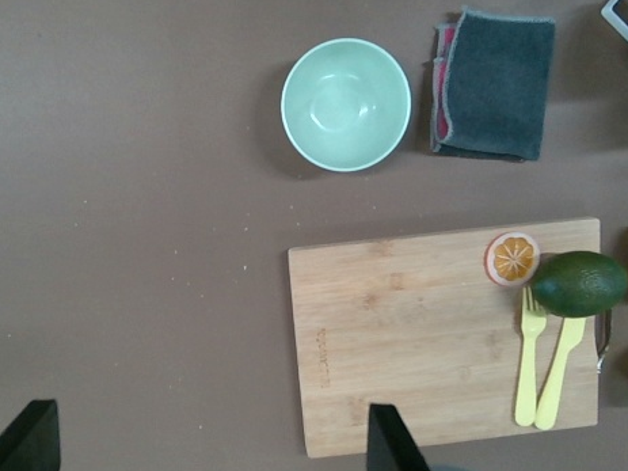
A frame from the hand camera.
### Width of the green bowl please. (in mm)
118 millimetres or so.

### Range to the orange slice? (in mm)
Maybe 542 millimetres.

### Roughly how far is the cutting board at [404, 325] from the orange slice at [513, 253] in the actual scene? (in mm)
My estimate is 134 millimetres.

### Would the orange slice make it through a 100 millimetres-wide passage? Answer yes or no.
yes

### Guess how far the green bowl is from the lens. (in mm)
I'd say 519 millimetres.

